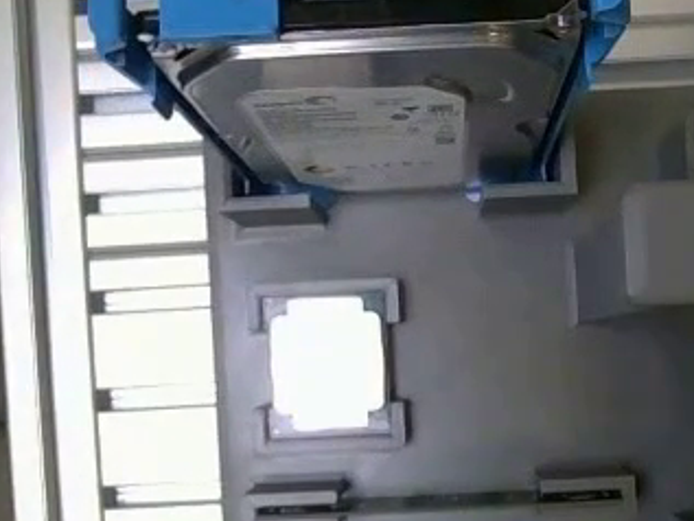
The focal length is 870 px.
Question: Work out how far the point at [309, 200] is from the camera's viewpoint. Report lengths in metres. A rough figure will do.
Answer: Looks like 0.31 metres.

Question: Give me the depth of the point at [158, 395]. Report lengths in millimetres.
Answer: That's 355 millimetres.

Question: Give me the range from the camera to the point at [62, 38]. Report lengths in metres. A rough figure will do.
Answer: Estimated at 0.37 metres.

